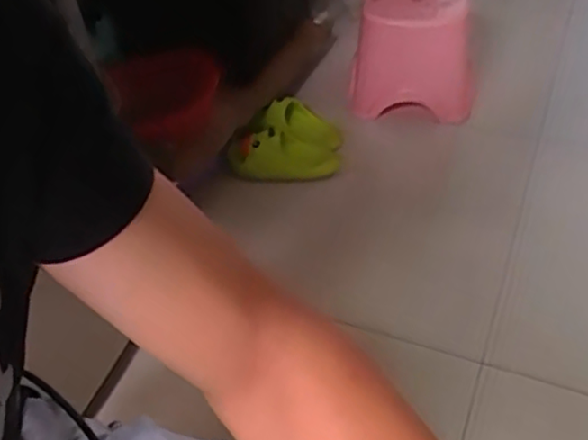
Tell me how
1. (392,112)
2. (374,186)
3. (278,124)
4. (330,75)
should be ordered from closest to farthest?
1. (278,124)
2. (392,112)
3. (374,186)
4. (330,75)

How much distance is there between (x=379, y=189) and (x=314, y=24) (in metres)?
0.454

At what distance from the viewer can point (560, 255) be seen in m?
1.462

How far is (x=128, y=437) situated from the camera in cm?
41.6

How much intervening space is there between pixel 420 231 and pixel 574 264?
388mm

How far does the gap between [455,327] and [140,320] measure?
143.2cm

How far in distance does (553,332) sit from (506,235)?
9.68 inches

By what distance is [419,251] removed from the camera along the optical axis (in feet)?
5.637

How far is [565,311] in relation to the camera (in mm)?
1482

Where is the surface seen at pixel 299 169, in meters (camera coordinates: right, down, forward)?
(0.011, -0.104, 1.346)

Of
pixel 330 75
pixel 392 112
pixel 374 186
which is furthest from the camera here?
pixel 330 75

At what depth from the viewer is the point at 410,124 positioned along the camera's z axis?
156.4 centimetres

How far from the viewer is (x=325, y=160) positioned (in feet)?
4.447

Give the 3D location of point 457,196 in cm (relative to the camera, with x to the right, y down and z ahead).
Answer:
(40.6, -5.8, 161.8)

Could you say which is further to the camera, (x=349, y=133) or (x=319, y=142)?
(x=349, y=133)

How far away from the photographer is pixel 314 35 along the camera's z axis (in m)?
1.678

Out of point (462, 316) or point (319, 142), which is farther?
point (462, 316)

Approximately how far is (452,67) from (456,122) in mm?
132

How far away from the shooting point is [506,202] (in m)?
1.519

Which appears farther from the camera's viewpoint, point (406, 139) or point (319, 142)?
point (406, 139)

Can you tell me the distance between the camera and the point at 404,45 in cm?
145.5

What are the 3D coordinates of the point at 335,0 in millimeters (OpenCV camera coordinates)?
(115, -611, 1819)

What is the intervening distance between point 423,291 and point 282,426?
55.55 inches
